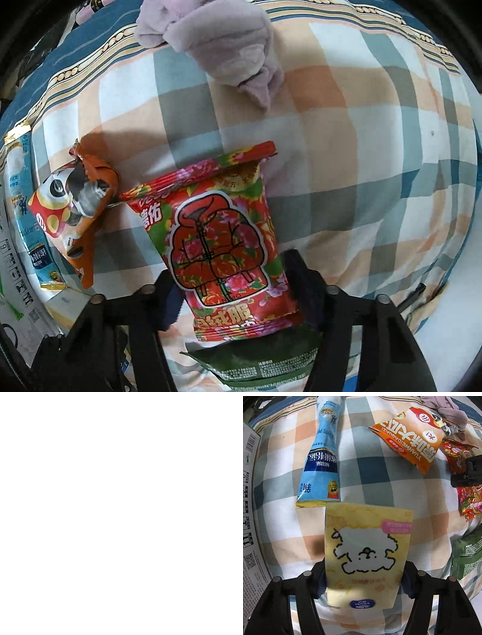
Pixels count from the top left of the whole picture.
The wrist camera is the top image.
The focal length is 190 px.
Prompt: Depth reading at the red flowered packet at pixel (219, 238)?
Response: Estimated at 3.3 in.

Prompt: Please estimate how far the red flowered packet at pixel (219, 238) lies from point (105, 213).
Response: Somewhere around 3.0 in.

Prompt: What distance separates point (105, 213) from the camera?
Response: Its depth is about 3.7 in.

Prompt: Depth estimate for point (197, 225), please.
Response: Somewhere near 3.2 in.

Prompt: For this image, determine the depth of point (185, 79).
Response: I'd estimate 3.1 in.

Prompt: Give an estimate of the distance between point (159, 206) and point (185, 79).
Response: Roughly 2.7 in.

